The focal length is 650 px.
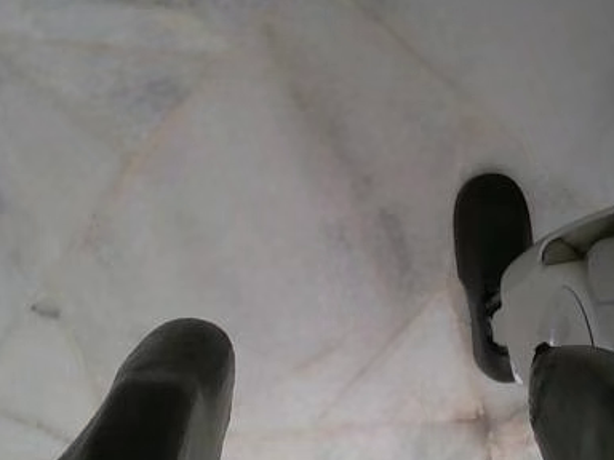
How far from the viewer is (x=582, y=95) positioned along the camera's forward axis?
0.60m

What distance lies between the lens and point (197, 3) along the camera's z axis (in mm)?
641

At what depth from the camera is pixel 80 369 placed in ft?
2.23

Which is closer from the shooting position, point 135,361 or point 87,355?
point 135,361

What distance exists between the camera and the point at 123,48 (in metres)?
0.65

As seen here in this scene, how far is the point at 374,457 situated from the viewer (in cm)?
64.4

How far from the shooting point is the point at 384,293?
63.7cm

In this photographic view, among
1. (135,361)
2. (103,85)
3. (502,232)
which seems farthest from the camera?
(103,85)

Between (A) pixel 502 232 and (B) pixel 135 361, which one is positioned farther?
(A) pixel 502 232

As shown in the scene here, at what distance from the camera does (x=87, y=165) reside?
2.178 feet

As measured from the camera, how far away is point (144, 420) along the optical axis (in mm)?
68

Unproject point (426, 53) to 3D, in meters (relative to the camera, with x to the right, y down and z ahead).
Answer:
(0.110, -0.162, 0.619)

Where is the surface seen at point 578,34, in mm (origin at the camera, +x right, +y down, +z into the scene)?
(245, -176, 601)

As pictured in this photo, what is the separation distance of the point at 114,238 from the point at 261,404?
0.22m

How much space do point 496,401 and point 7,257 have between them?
516 millimetres

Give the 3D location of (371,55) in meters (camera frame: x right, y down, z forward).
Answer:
(0.061, -0.162, 0.625)

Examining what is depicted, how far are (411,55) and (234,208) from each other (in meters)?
0.22

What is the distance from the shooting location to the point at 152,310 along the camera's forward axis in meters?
0.67

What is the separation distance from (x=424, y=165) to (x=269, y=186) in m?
0.15

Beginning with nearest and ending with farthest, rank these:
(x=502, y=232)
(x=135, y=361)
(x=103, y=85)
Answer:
(x=135, y=361), (x=502, y=232), (x=103, y=85)

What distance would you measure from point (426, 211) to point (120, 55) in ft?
1.08

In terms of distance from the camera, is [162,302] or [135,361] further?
[162,302]

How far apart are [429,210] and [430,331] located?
0.12m
